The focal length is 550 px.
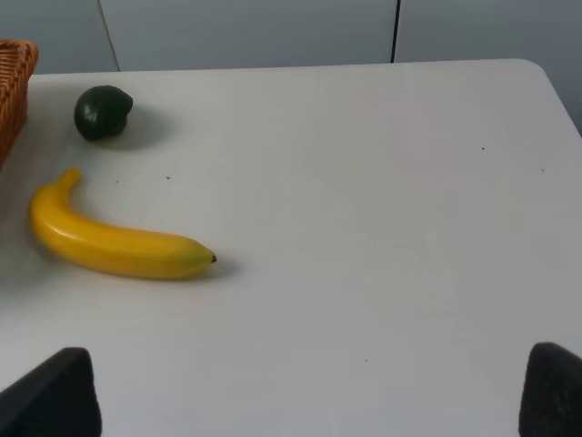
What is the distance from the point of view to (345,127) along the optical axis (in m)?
0.584

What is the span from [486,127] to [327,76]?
0.621ft

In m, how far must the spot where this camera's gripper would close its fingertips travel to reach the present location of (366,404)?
0.283

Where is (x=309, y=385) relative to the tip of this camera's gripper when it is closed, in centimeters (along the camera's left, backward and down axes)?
(-0.9, -27.1, 8.7)

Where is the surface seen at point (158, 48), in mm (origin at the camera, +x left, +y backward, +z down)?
(189, -783, -240)

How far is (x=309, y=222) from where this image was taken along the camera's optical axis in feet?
1.618

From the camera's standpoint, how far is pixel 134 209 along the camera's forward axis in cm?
50.7

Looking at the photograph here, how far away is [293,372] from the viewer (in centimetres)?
39.7

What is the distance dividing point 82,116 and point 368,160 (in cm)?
28.8

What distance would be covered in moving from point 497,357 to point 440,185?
0.582ft

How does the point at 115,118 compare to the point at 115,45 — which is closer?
the point at 115,118

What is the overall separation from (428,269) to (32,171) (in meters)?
0.385

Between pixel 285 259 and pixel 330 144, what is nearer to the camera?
pixel 285 259

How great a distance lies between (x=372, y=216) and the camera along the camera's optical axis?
49.7 cm

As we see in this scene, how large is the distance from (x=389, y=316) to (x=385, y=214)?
0.107 meters

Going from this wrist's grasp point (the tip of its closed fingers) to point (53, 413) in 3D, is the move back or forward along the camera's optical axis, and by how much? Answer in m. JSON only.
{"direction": "back", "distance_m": 0.021}

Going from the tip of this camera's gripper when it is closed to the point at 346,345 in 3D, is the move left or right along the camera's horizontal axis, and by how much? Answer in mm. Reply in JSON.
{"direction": "right", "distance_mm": 37}

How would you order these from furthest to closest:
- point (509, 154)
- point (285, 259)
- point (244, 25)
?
point (244, 25), point (509, 154), point (285, 259)

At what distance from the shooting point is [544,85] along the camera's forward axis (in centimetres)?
62.8

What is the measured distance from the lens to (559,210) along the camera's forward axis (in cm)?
50.0

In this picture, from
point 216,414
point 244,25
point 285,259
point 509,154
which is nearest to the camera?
point 216,414

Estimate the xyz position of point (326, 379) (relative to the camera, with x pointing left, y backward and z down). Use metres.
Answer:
(-0.023, -0.394, 0.113)

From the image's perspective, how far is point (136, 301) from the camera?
1.438 ft

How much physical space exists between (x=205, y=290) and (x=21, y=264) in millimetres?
158

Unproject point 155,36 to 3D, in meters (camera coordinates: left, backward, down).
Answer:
(0.189, -0.771, -0.252)

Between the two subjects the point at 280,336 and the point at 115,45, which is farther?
the point at 115,45

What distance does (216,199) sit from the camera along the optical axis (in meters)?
0.514
